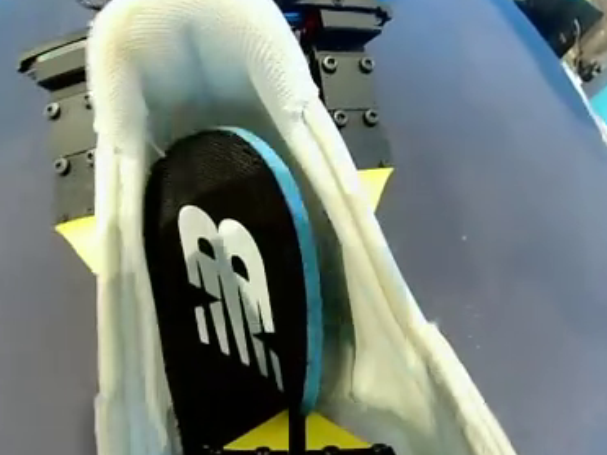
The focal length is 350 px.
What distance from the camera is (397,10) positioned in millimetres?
247

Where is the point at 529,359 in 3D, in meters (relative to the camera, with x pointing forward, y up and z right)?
(0.162, -0.073, 0.136)

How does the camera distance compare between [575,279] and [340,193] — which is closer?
[340,193]

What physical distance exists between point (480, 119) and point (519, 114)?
5.1 cm

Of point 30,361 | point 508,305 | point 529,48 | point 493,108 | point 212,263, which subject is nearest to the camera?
point 212,263

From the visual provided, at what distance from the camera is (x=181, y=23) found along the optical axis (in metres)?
0.060

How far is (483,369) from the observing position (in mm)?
157

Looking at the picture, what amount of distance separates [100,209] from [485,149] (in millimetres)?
222

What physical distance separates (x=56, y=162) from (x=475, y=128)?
0.772 feet

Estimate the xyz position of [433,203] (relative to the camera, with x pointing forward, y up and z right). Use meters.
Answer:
(0.184, 0.015, 0.072)

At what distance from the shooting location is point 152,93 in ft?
0.243

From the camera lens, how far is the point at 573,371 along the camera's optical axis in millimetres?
165

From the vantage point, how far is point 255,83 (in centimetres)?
7.6

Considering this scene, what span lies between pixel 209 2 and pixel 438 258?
15.9 cm

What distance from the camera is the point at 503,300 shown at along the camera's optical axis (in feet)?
0.563

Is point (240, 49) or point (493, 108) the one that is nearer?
point (240, 49)

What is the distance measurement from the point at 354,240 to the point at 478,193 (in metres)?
0.149

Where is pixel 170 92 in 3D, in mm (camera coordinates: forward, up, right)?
(77, 35, -32)

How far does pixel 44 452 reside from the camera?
0.109m

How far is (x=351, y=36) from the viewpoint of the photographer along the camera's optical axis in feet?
0.353

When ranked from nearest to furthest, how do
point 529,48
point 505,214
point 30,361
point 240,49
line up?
point 240,49, point 30,361, point 505,214, point 529,48

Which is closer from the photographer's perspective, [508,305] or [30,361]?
[30,361]
